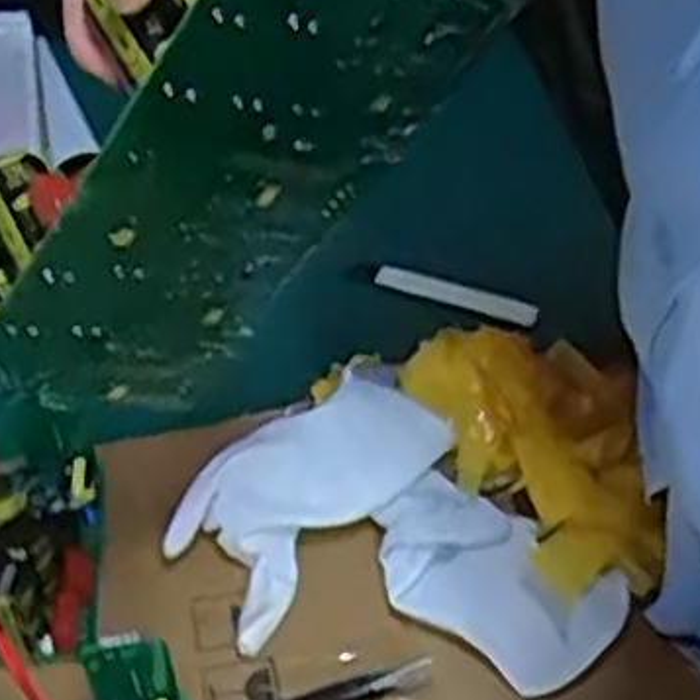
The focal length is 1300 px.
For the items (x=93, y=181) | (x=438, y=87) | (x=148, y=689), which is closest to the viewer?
(x=93, y=181)

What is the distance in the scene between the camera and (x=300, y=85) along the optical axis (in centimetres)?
48.0

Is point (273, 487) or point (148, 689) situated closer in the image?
point (148, 689)

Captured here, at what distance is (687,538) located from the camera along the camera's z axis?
61.3 centimetres

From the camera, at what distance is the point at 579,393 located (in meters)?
0.79

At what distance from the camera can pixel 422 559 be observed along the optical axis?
713mm

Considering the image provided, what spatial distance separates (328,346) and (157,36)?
0.47 m

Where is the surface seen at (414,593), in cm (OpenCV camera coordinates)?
(3.5, 13.2, 70.3)

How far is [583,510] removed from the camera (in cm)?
70.7

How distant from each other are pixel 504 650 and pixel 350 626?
3.40 inches

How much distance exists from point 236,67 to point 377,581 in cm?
35.4

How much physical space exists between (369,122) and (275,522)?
0.916 ft

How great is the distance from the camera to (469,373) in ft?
2.55

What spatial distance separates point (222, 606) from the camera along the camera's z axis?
2.334 feet

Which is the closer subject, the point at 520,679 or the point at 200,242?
the point at 200,242

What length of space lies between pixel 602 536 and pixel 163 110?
1.196 feet

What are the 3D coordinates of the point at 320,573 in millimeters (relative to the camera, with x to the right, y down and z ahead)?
(-16, 126, 725)

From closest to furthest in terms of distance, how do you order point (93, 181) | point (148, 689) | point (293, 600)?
1. point (93, 181)
2. point (148, 689)
3. point (293, 600)

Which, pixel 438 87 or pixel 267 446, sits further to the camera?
pixel 267 446

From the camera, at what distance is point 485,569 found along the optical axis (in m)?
0.71

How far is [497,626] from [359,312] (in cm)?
29.6

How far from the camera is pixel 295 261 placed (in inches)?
22.26

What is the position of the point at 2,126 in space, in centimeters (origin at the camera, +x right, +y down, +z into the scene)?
(-28.1, -18.1, 105.7)
